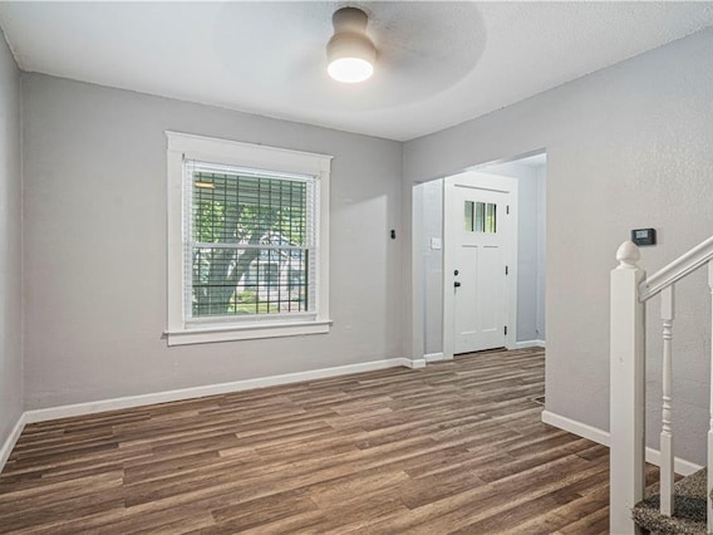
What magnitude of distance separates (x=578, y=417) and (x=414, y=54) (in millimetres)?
2795

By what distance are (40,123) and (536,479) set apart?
4.20m

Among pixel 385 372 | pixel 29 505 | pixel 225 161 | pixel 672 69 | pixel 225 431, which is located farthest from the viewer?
pixel 385 372

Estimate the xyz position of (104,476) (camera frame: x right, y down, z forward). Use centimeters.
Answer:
(-143, 119, 250)

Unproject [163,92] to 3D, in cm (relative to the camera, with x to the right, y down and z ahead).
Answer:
(-161, -147, 367)

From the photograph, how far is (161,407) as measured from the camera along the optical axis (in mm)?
3649

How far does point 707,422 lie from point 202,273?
151 inches

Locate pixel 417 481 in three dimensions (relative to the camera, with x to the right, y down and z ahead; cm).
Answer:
(34, 119, 243)

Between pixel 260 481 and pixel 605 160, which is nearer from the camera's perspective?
pixel 260 481

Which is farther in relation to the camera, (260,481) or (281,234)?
(281,234)

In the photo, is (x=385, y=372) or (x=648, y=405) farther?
(x=385, y=372)

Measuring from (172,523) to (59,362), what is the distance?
6.62ft

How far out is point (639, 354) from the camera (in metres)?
1.84

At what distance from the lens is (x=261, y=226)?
426 cm

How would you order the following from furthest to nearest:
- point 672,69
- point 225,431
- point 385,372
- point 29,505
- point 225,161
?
point 385,372, point 225,161, point 225,431, point 672,69, point 29,505

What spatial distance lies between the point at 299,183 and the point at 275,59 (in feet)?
5.23

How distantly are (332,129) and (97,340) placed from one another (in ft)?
9.69

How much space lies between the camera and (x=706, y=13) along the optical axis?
7.74 feet

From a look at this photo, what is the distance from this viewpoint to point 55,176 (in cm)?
338

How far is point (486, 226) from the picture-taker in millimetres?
6145

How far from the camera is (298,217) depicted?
14.7 ft

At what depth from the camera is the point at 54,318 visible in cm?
337

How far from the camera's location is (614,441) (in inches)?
75.3
